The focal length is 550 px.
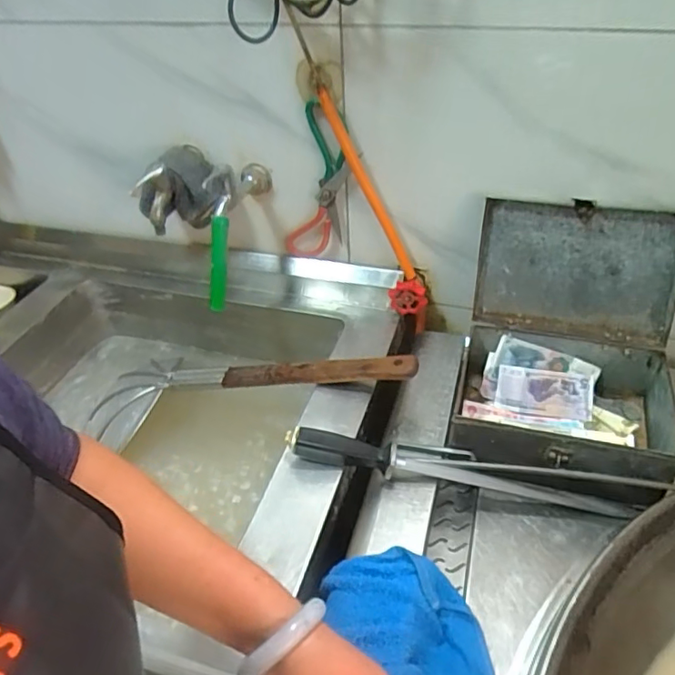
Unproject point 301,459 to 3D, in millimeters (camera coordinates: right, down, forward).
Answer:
(-42, 143, 649)

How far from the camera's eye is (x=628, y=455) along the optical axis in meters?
0.583

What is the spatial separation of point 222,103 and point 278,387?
1.415 feet

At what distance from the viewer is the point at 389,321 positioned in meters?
0.803

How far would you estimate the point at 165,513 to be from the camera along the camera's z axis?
1.290ft

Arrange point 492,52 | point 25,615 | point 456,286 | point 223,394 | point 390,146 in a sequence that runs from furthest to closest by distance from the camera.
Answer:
point 223,394
point 456,286
point 390,146
point 492,52
point 25,615

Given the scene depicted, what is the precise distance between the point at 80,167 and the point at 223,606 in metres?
0.597

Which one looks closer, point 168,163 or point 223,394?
point 168,163

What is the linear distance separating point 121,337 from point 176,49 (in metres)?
0.490

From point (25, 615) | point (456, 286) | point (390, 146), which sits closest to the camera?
point (25, 615)

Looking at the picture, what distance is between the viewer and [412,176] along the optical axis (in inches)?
25.98

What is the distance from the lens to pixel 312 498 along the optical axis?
62.5cm

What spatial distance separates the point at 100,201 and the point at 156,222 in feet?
0.445

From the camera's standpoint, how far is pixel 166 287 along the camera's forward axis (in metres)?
0.852

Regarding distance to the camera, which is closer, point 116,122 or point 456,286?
point 116,122

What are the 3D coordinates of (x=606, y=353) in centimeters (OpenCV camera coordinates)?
(32.6, 1.9, 67.2)

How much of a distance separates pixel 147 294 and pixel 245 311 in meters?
0.148

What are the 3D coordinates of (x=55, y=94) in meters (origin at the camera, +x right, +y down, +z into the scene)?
(-0.330, -0.285, 0.650)

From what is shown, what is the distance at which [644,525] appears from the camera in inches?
22.16

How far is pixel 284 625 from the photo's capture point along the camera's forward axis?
0.379 m

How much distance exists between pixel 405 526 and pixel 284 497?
0.138 metres

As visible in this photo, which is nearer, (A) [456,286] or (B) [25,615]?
(B) [25,615]

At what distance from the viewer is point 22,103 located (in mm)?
670
